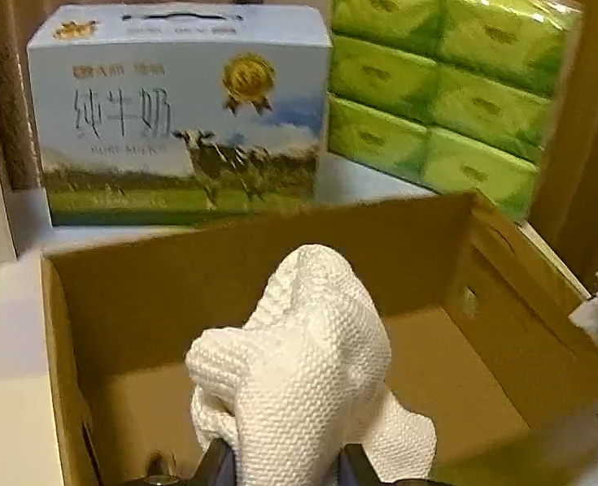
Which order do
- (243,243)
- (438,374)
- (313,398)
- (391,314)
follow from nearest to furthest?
(313,398) → (243,243) → (438,374) → (391,314)

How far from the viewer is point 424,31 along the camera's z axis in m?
0.610

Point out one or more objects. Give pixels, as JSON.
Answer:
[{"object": "open cardboard box", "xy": [273, 255]}]

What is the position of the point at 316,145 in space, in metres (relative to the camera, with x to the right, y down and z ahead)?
(0.016, -0.093, 0.575)

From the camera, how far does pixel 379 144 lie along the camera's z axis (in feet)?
2.354

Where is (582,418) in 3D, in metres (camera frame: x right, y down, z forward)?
(0.163, 0.097, 0.310)

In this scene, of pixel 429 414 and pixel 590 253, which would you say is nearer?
pixel 429 414

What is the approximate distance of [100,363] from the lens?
1.430 feet

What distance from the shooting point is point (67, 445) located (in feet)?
0.844

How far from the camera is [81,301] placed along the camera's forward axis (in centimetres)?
39.4

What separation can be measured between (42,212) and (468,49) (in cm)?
48.1

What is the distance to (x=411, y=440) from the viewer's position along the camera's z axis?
15.4cm

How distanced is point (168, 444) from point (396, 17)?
48.1 cm

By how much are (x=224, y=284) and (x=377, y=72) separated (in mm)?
353

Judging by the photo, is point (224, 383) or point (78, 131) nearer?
point (224, 383)

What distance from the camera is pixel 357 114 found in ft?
2.341

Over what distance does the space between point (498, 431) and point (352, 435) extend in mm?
341

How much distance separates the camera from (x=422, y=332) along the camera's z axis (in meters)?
0.523
